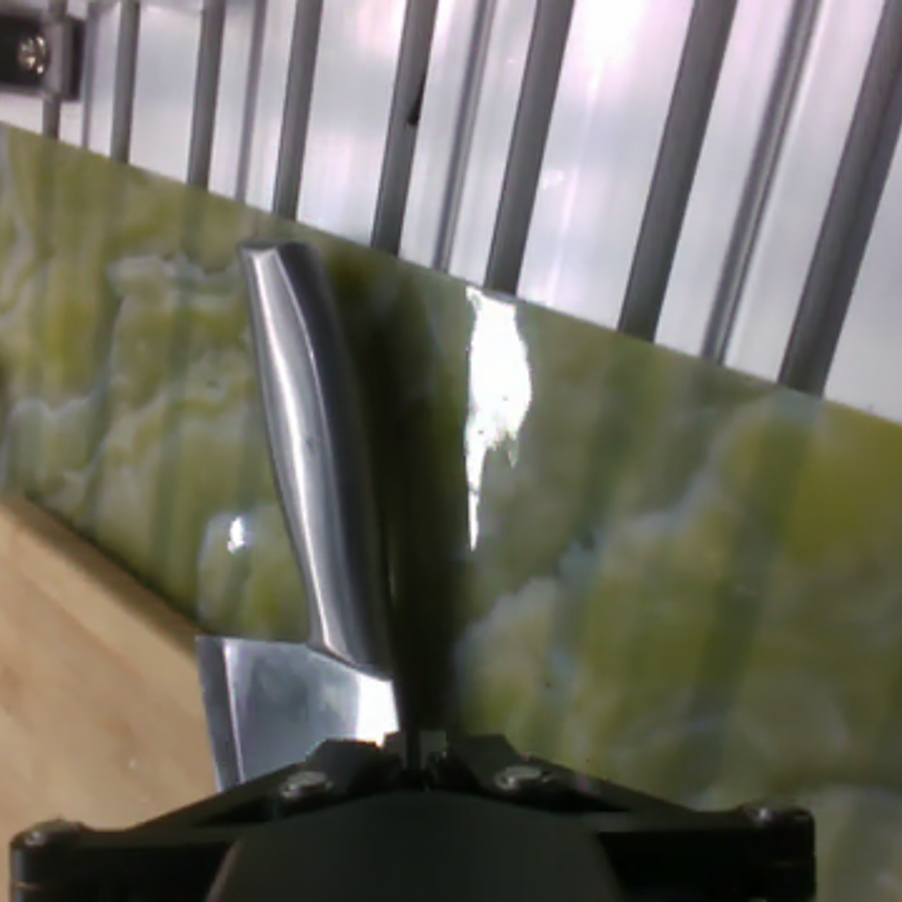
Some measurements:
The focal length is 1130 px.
(1) Tapping the handle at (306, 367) on its right edge sends it which way, away from the centre or toward the centre of the image?
Solution: away from the centre
(2) To spot the handle near the end of an edge-to-edge sweep of the photo, should the sweep begin at the right or left edge?
Solution: right
